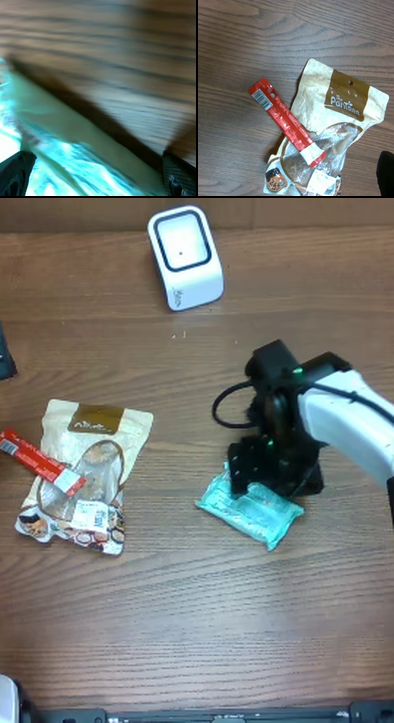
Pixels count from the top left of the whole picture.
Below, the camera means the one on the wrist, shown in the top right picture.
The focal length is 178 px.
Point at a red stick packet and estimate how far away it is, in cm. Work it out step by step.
Pixel: (285, 122)
Opposite edges: (255, 83), (319, 162)
Apparent size = √((319 − 255)² + (162 − 83)²) = 102 px
Actual size ≈ 16.0 cm
Depth = focal length × actual size / apparent size = 178 × 16.0 / 102 = 27.9 cm
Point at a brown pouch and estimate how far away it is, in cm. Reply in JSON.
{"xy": [345, 109], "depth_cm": 26.9}
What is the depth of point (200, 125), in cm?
27.9
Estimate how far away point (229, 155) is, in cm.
29.6
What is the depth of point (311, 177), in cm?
28.6
